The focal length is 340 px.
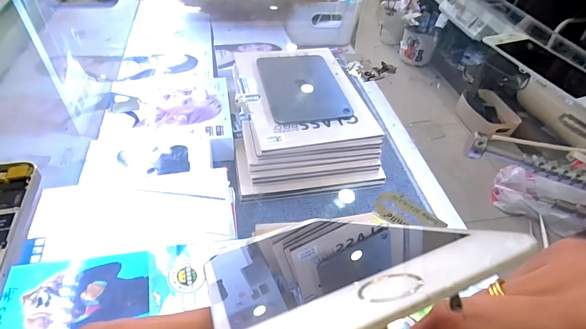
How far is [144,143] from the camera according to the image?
0.505 meters

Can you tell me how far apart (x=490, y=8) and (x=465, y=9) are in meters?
0.153

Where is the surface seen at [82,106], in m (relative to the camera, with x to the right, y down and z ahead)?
(-0.352, -0.097, 0.559)

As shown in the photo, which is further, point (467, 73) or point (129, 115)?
point (467, 73)

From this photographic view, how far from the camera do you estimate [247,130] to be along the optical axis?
1.804 feet

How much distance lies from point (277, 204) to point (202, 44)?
0.441m

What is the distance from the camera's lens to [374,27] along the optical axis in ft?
7.354

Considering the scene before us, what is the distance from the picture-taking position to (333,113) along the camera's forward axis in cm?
55.2

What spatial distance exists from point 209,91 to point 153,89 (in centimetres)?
10.1

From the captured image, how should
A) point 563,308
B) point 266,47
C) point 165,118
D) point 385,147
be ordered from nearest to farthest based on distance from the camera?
point 563,308, point 165,118, point 385,147, point 266,47

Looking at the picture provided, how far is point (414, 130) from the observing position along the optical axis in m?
2.046

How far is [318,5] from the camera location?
0.786m

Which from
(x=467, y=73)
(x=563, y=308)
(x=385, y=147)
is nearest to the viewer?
(x=563, y=308)

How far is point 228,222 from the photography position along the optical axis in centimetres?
35.7

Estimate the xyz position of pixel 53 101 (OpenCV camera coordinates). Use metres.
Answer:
(-0.416, -0.109, 0.582)

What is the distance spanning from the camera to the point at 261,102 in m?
0.562

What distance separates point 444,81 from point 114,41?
185.9cm

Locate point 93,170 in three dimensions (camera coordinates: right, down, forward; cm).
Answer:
(-27.0, 0.9, 45.4)

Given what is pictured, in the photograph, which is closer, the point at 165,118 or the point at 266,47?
the point at 165,118

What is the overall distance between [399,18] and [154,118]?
198.4 cm

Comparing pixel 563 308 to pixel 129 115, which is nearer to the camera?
pixel 563 308

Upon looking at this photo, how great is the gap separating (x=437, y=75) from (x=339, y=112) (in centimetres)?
180.3

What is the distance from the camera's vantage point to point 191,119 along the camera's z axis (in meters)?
0.565
